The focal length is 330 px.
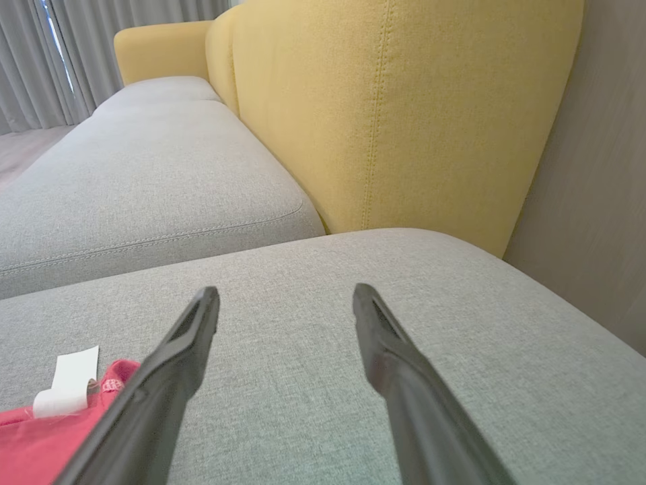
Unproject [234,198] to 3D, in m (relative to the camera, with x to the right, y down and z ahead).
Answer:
(-0.130, -0.065, 0.483)

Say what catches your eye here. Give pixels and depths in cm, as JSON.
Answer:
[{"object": "small white tag", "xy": [69, 377], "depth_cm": 17.6}]

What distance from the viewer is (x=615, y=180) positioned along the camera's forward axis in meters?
0.469

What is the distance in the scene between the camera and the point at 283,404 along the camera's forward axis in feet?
0.564

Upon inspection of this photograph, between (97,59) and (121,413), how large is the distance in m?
3.636

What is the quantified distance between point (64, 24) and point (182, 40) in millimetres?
1305

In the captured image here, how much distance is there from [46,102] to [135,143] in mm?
3026

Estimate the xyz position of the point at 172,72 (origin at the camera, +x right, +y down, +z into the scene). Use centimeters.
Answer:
(-103.1, -117.0, 224.8)

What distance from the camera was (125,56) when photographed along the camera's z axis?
215.0 centimetres

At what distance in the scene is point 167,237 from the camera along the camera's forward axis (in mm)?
422

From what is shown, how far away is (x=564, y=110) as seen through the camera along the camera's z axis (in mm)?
506

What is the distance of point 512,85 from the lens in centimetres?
43.9

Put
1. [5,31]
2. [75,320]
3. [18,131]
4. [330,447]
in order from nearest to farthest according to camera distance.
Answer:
[330,447] < [75,320] < [5,31] < [18,131]

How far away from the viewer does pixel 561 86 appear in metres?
0.470

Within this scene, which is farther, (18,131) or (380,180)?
(18,131)

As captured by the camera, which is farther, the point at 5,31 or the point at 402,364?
the point at 5,31

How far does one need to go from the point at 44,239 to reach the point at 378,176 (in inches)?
17.58

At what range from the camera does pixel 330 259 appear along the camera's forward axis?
0.319 m
